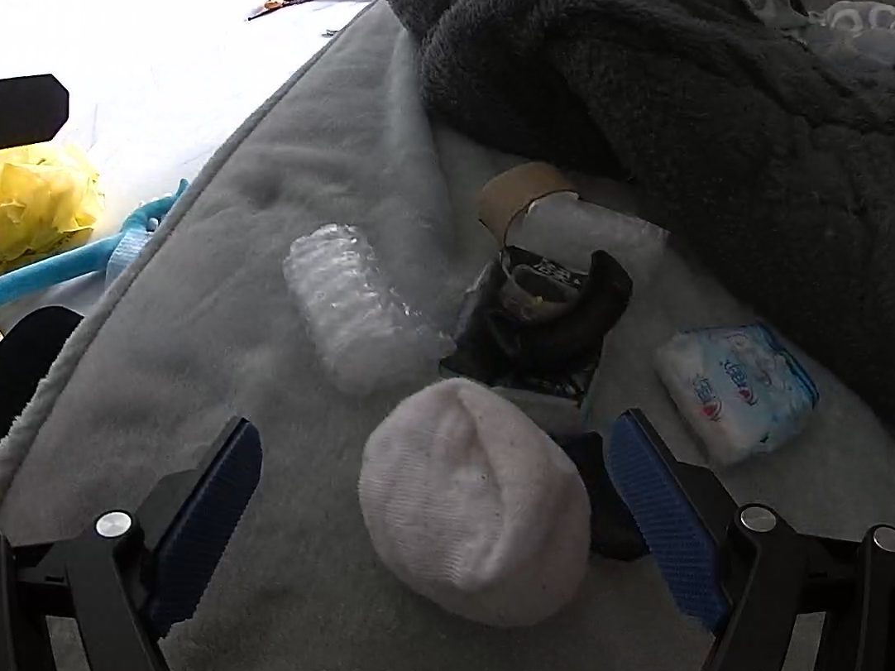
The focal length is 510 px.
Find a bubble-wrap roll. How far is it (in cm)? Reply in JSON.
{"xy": [352, 308], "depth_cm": 16.3}
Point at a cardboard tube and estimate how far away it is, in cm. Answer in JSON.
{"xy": [519, 196], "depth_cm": 20.7}
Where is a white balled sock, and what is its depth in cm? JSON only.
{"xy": [478, 523], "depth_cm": 10.1}
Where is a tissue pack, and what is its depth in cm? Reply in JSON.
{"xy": [738, 391], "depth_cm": 16.0}
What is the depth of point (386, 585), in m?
0.12
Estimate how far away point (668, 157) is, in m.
0.21
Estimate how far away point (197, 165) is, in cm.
103.5
